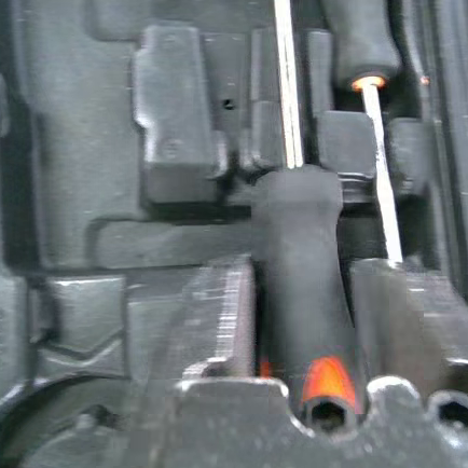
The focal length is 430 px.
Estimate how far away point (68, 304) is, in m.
0.109
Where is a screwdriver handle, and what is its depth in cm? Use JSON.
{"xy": [303, 291], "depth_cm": 9.1}
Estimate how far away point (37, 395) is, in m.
0.105
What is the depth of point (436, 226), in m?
0.123
